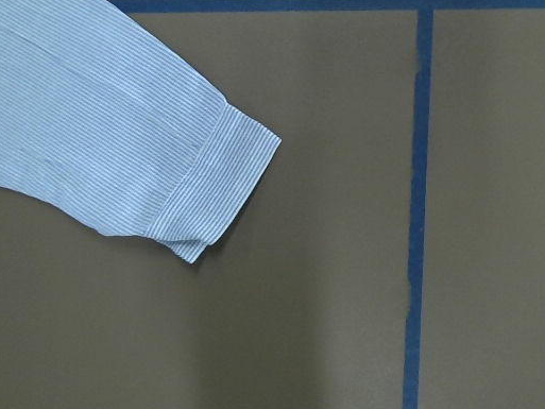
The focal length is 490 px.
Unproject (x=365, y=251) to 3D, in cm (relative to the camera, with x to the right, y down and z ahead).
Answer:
(6.2, 3.1, 32.1)

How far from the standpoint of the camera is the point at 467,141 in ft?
1.02

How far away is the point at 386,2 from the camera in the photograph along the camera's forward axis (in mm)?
318

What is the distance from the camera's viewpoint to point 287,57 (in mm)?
329

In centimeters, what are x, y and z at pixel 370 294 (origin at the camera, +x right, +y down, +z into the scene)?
(6.5, 6.0, 32.1)

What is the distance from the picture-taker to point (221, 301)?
338 mm

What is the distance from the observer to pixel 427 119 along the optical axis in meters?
0.31

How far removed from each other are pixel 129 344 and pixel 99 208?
0.319 feet

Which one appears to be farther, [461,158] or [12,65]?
[12,65]

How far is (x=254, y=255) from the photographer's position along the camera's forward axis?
334mm

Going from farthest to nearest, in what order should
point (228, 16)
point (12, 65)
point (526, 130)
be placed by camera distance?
point (12, 65) > point (228, 16) > point (526, 130)

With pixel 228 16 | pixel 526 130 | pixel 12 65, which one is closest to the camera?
pixel 526 130

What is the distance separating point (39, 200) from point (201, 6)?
0.577 ft

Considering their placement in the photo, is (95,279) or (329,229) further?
(95,279)

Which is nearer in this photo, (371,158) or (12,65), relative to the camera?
(371,158)

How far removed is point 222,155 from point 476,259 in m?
0.18

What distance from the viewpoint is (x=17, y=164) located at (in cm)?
35.9

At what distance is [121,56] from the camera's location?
0.35 m

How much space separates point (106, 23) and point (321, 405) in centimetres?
29.8

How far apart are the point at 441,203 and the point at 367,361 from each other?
0.12m

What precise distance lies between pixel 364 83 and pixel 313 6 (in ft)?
0.20

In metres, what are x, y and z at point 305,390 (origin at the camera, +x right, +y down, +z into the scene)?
(0.022, 0.126, 0.328)

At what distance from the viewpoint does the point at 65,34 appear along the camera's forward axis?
0.35 m
